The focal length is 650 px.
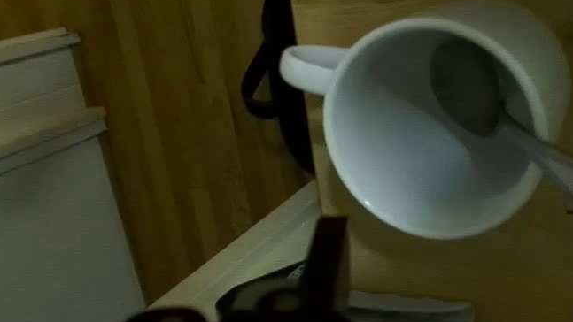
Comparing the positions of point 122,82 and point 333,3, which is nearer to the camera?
point 333,3

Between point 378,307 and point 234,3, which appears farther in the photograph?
point 234,3

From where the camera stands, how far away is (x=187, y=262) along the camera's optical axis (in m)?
1.788

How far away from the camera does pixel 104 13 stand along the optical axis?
162.3 cm

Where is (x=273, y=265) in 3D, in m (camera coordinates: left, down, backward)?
(0.014, 0.127, -0.797)

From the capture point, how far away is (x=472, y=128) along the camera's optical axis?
28.2cm

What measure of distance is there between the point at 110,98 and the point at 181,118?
0.693 ft

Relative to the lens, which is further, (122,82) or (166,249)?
(166,249)

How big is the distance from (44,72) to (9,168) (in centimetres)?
24.6

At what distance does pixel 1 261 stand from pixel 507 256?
4.690ft

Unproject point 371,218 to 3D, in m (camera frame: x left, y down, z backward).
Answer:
(-0.048, 0.033, -0.365)

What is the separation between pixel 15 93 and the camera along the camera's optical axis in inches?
62.12

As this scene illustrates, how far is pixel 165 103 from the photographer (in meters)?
1.627

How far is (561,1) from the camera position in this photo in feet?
0.895

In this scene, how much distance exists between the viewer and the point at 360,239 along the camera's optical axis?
0.374 meters

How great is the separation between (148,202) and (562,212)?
155.2 cm

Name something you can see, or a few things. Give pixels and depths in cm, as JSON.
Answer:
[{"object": "glossy white mug", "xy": [428, 162], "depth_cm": 26.7}]

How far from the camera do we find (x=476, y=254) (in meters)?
0.339
